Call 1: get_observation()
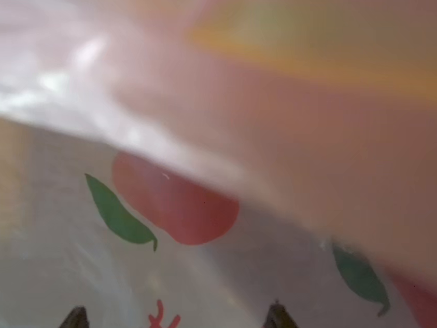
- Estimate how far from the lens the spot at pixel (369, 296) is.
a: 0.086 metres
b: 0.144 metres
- b
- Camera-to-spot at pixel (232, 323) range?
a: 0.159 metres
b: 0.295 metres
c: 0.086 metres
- a
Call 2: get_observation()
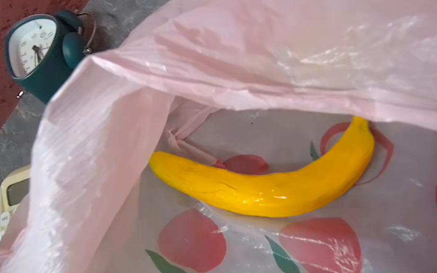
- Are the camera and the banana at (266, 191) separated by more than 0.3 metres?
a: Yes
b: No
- b
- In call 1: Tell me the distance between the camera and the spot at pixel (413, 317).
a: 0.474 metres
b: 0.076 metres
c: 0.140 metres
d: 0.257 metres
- c
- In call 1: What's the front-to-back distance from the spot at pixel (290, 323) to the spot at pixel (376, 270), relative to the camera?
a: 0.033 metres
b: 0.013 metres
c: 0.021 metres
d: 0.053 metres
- d
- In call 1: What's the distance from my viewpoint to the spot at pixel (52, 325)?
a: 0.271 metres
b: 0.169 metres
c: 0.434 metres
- b
